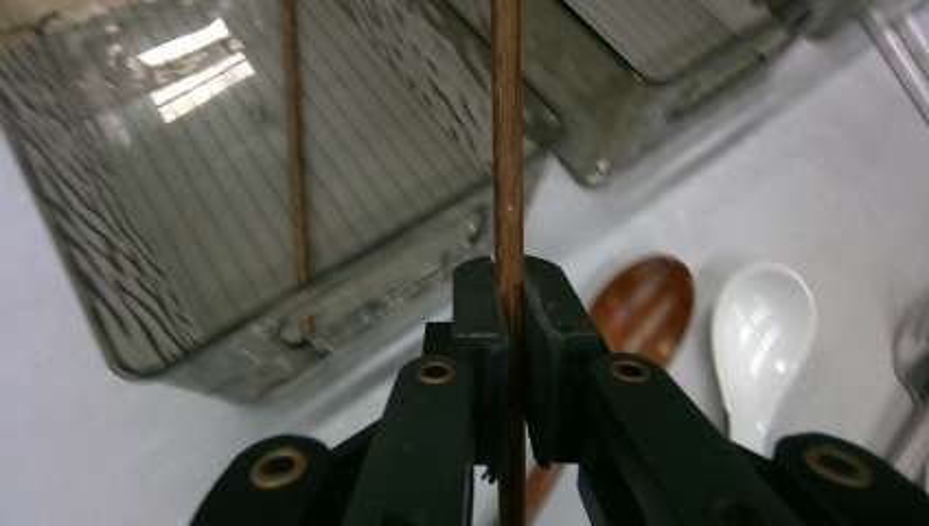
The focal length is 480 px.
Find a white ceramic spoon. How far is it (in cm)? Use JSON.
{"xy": [765, 307], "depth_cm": 20.6}
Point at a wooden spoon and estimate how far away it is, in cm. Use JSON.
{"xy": [643, 305], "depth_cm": 20.3}
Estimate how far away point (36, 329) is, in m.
0.200
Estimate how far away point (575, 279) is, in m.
0.223
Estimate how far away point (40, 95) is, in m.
0.197
